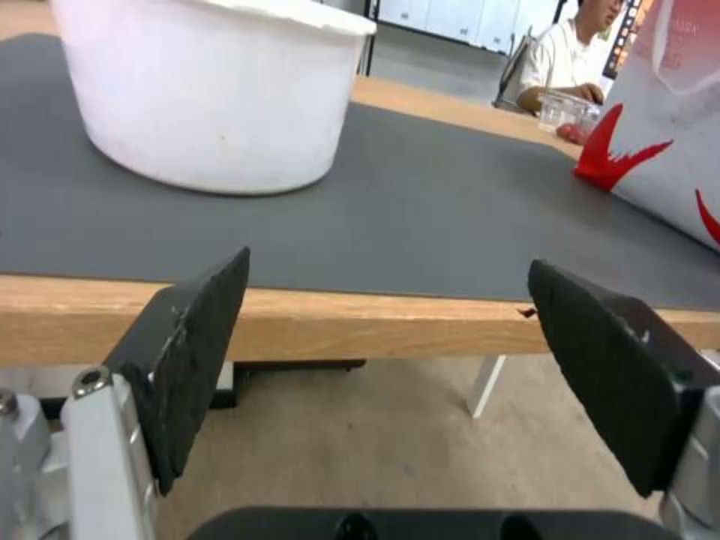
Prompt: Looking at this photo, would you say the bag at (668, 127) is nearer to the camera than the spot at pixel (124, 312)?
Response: No

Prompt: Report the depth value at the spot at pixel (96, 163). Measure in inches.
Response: 9.6 in

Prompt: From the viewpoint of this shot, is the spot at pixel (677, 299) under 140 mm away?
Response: No

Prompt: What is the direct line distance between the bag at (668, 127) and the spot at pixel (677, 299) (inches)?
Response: 7.7 in

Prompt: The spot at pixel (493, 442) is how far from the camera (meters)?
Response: 1.228 m

